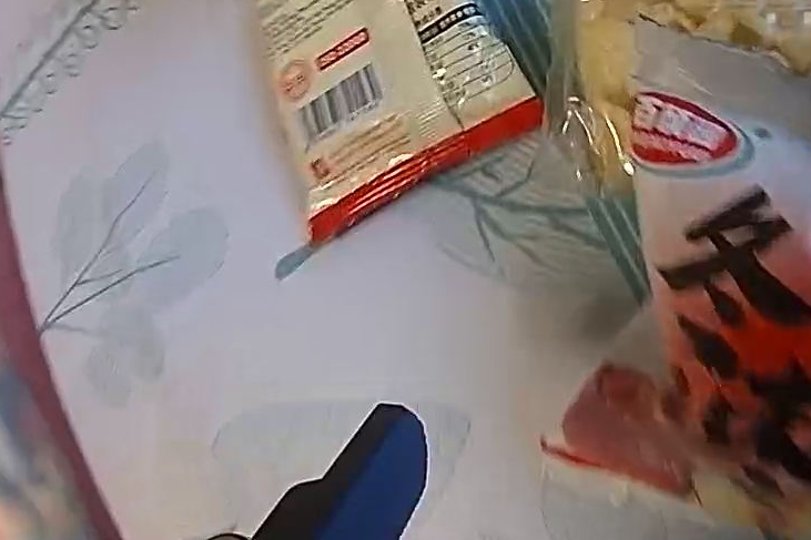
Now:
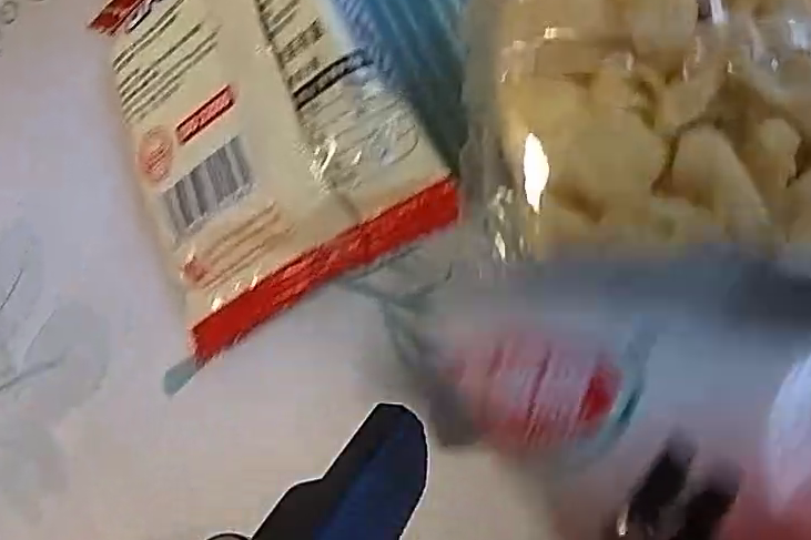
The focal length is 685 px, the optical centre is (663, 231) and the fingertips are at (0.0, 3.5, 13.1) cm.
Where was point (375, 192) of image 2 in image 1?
[478, 106]
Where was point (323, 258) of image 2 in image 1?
[432, 157]
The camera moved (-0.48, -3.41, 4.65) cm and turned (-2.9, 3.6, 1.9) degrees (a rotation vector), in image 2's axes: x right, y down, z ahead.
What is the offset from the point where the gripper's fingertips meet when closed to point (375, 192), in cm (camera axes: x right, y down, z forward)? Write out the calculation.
Match in image 1: (478, 106)
Lens distortion: large, but it mostly cancels out here
With the camera's turn undone = (478, 106) rotated by (2.9, -3.6, -1.9) degrees = (424, 74)
Parallax in y = 74 - 192 = -118 px
Pixels from centre = 74 - 231 = -157 px
Depth = (focal length × move down - pixels from centre × move ahead) / parallax = (685 × (-3.41) - (-157) × 4.65) / (-118) = (-2335.85 - (-730.05)) / (-118) = -1605.8 / (-118) = 13.6 cm
Right of the camera ≈ -6.1 cm
Down from the camera ≈ -0.8 cm
Offset = (right, down, depth) - fingertips = (-6.1, -0.8, 13.6) - (0.0, 3.5, 13.1) = (-6.1, -4.3, 0.5) cm
Between the fingers? no
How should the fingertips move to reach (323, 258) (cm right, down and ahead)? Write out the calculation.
Match in image 1: (432, 157)
Lens distortion: large, but it mostly cancels out here
With the camera's turn undone = (432, 157) rotated by (2.9, -3.6, -1.9) degrees = (378, 128)
Parallax in y = 128 - 258 = -130 px
Pixels from centre = 128 - 231 = -103 px
Depth = (focal length × move down - pixels from centre × move ahead) / parallax = (685 × (-3.41) - (-103) × 4.65) / (-130) = (-2335.85 - (-478.95)) / (-130) = -1856.9 / (-130) = 14.3 cm
Right of the camera ≈ -7.8 cm
Down from the camera ≈ 0.6 cm
Offset = (right, down, depth) - fingertips = (-7.8, 0.6, 14.3) - (0.0, 3.5, 13.1) = (-7.8, -2.9, 1.2) cm
Between the fingers? no
